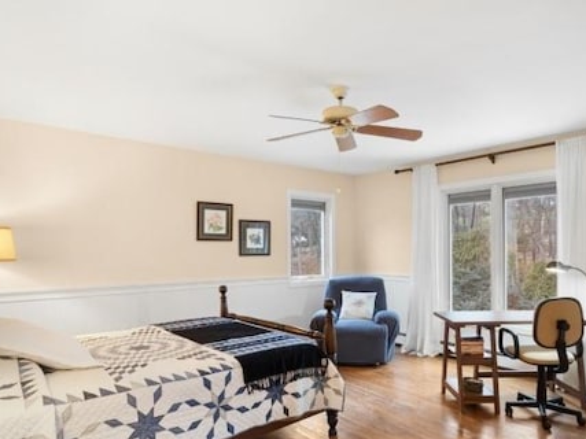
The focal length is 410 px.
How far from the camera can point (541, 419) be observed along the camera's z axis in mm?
2936

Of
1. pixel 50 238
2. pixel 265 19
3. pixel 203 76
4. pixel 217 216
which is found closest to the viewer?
pixel 265 19

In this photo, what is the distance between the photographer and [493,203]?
4.63 metres

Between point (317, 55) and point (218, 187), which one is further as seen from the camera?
point (218, 187)

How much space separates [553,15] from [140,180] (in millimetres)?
3835

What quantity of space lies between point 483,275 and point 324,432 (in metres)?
2.88

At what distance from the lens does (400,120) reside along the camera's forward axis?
364 centimetres

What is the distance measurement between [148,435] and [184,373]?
35 centimetres

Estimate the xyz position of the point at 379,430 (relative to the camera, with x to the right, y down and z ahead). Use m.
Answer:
(0.65, 1.58, 2.95)

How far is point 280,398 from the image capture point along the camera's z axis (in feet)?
8.73

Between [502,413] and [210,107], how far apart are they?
3479 millimetres

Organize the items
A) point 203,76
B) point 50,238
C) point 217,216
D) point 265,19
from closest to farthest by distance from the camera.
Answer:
point 265,19
point 203,76
point 50,238
point 217,216

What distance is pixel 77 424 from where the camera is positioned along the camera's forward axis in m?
1.95

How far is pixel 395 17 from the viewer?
6.93ft

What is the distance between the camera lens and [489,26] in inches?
84.4

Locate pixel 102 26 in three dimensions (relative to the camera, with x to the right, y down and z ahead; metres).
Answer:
(-0.98, -1.00, 2.33)

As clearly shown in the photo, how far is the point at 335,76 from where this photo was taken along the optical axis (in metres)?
2.78

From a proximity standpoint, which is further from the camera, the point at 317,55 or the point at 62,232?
the point at 62,232

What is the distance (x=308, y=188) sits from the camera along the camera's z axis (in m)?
5.79

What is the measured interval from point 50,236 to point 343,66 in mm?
3062

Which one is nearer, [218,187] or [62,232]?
[62,232]

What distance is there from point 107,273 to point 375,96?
3067 millimetres

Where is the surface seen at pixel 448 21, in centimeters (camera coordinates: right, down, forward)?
(80, -101, 212)
